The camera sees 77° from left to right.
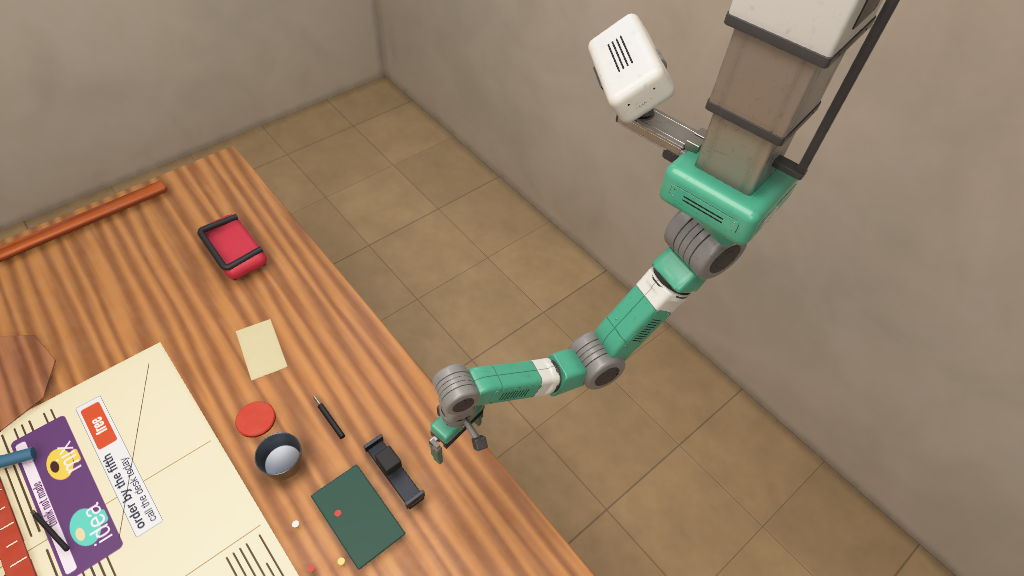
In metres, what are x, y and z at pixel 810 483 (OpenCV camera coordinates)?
(1.130, 0.740, 2.431)

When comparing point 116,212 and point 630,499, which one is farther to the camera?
point 630,499

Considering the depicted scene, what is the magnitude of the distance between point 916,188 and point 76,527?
2243mm

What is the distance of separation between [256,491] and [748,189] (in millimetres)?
1315

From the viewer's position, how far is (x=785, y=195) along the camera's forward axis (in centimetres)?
109.1

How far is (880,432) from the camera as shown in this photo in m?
2.199

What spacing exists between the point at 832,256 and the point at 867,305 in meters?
0.184

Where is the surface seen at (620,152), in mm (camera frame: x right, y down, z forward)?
(429, -536, 2538)

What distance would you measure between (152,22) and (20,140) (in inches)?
30.16

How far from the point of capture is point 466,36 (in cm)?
298.1

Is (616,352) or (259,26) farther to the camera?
(259,26)

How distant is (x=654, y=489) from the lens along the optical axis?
2.386 m

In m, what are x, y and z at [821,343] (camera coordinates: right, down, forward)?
(1.066, 0.191, 2.210)

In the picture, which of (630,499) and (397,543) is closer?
(397,543)

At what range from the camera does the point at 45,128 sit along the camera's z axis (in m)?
2.828

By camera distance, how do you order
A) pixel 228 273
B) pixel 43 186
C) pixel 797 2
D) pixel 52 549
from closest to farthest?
1. pixel 797 2
2. pixel 52 549
3. pixel 228 273
4. pixel 43 186

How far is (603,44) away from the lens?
1.100 meters

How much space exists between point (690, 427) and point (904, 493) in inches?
29.51

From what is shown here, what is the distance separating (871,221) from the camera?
1.838 meters

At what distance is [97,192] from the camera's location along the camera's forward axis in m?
3.160

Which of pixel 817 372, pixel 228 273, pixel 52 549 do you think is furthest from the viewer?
pixel 817 372

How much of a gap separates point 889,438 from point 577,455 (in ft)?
3.527

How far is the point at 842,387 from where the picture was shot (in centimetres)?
223.4
